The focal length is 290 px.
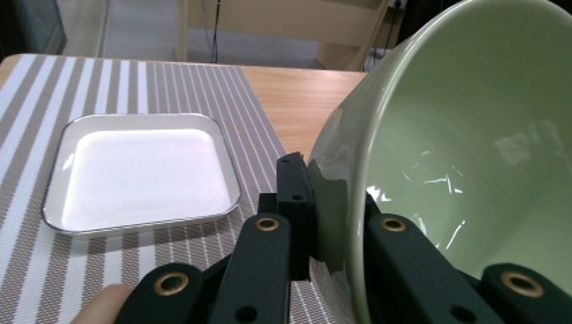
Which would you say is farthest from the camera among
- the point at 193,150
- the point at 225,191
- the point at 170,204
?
the point at 193,150

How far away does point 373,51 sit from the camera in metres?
1.993

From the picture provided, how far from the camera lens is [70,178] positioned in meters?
0.255

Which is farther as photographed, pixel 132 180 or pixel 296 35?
pixel 296 35

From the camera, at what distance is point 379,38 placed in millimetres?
1901

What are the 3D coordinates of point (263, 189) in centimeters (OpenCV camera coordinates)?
(-2.3, 2.8, 30.2)

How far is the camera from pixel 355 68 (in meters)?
2.022

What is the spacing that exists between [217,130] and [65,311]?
0.681 feet

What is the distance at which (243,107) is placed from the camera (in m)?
0.413

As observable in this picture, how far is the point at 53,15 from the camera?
1.412 meters

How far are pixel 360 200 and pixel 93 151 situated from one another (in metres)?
0.301

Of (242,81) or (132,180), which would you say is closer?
(132,180)

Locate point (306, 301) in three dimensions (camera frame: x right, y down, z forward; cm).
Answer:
(1.6, 10.7, 22.5)

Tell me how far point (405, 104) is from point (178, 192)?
221mm

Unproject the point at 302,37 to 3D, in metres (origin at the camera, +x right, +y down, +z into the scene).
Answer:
(0.098, -0.731, 1.707)

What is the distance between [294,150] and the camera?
365 mm

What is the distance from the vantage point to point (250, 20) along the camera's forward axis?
4.984 feet

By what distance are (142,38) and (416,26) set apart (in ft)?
5.541

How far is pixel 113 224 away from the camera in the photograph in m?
0.234

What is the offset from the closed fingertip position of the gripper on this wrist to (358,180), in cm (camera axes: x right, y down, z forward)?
(0.7, -0.3, -4.7)

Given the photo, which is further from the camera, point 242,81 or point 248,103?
point 242,81

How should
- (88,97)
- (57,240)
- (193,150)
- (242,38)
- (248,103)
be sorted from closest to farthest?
(57,240), (193,150), (88,97), (248,103), (242,38)

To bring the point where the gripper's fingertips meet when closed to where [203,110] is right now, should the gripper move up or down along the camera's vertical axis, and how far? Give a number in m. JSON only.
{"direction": "up", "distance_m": 0.076}

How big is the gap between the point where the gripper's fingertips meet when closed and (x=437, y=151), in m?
0.062

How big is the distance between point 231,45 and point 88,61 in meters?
2.038

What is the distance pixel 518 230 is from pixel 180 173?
0.265 meters

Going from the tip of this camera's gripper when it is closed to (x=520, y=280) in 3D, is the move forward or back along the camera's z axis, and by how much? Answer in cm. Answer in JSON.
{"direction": "back", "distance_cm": 6.0}
